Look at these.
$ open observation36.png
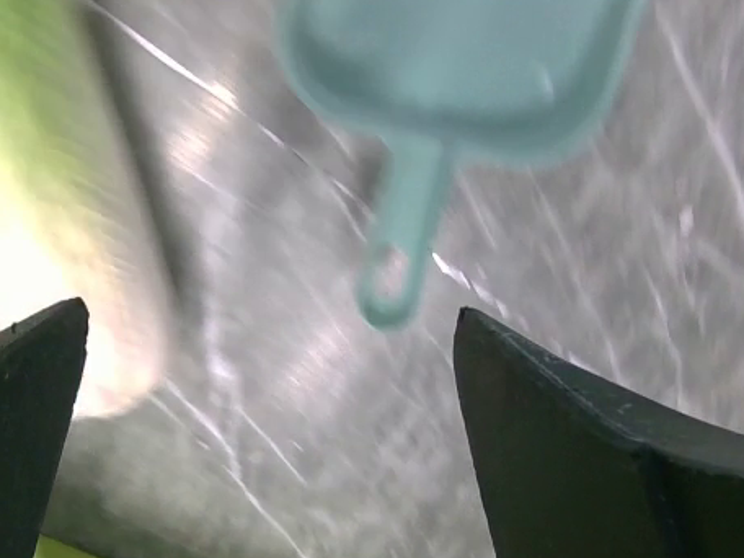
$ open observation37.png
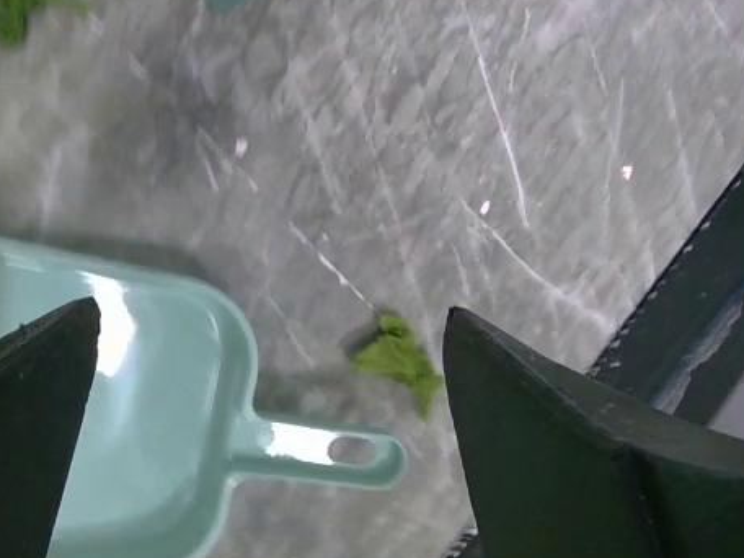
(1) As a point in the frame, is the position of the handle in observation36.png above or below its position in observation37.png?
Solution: Above
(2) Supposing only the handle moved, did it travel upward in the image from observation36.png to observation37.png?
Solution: No
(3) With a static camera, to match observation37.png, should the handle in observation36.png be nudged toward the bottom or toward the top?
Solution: Toward the bottom
